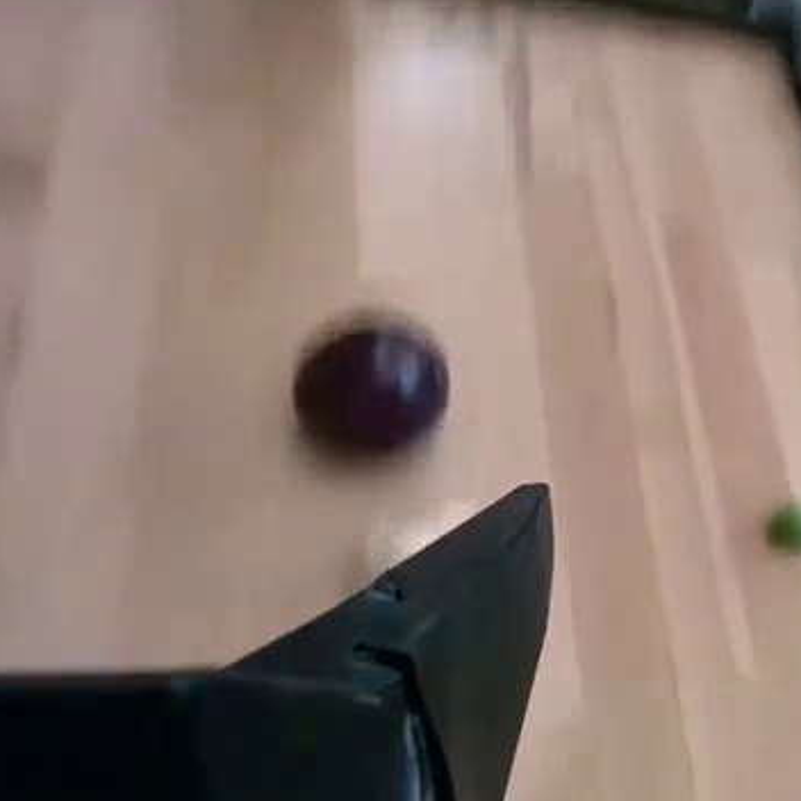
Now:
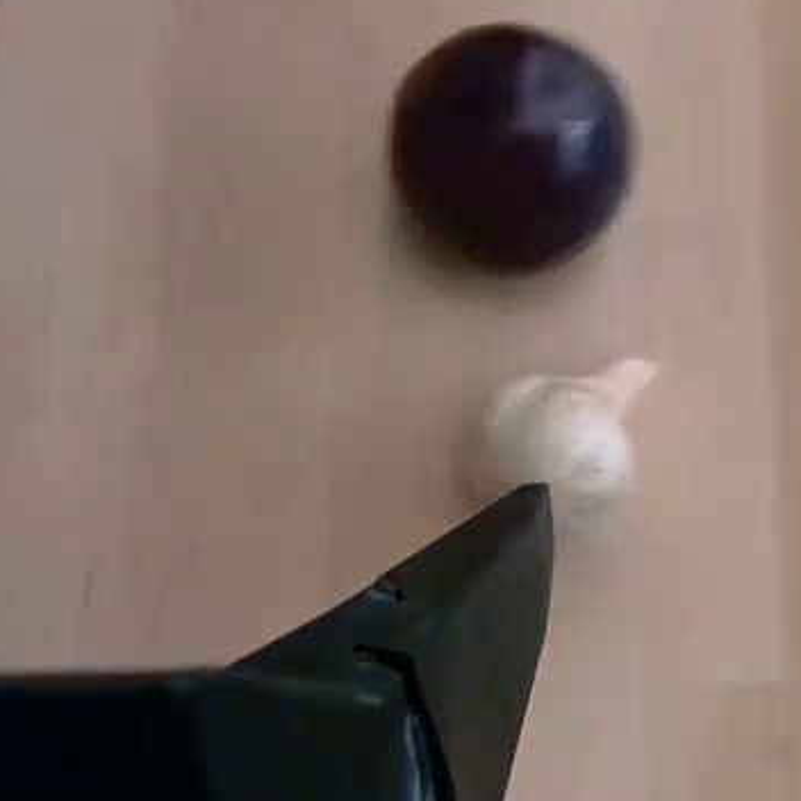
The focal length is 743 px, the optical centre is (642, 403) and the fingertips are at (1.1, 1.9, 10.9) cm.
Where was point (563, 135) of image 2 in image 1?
[402, 381]
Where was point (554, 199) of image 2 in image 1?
[399, 415]
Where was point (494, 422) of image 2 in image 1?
[369, 547]
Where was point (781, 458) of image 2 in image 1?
[570, 565]
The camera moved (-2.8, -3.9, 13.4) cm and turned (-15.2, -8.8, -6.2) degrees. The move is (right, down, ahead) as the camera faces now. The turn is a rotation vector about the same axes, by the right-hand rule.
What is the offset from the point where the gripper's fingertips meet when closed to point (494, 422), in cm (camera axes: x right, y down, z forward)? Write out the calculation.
Same point in image 1: (369, 547)
Lens distortion: small
Without the rotation = (369, 547) rotated by (15.2, 8.8, 6.2) degrees = (492, 324)
Disparity in y = 324 - 422 = -98 px
Pixels from centre = 324 - 403 = -79 px
Depth = (focal length * move down - pixels from centre * move ahead) / disparity = (743 * (-3.9) - (-79) * 13.4) / (-98) = (-2897.7 - (-1058.6)) / (-98) = -1839.1 / (-98) = 18.8 cm
Right of the camera = (x - centre x) * depth / focal length = (494 - 642) * 18.8 / 743 = -3.7 cm
Down from the camera = (y - centre y) * depth / focal length = (422 - 403) * 18.8 / 743 = 0.5 cm
From the fingertips = (right, down, depth) - fingertips = (-3.7, 0.5, 18.8) - (1.1, 1.9, 10.9) = (-4.8, -1.4, 7.9) cm
Between the fingers? no
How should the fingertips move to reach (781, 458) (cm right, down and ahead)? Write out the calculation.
Same point in image 1: (570, 565)
Lens distortion: small
Without the rotation = (570, 565) rotated by (15.2, 8.8, 6.2) degrees = (679, 363)
Disparity in x = 679 - 781 = -102 px
Pixels from centre = 679 - 642 = 37 px
Depth = (focal length * move right - pixels from centre * move ahead) / disparity = (743 * (-2.8) - 37 * 13.4) / (-102) = (-2080.4 - 495.8) / (-102) = -2576.2 / (-102) = 25.3 cm
Right of the camera = (x - centre x) * depth / focal length = (781 - 642) * 25.3 / 743 = 4.7 cm
Down from the camera = (y - centre y) * depth / focal length = (458 - 403) * 25.3 / 743 = 1.9 cm
From the fingertips = (right, down, depth) - fingertips = (4.7, 1.9, 25.3) - (1.1, 1.9, 10.9) = (3.6, 0.0, 14.4) cm
Between the fingers? no
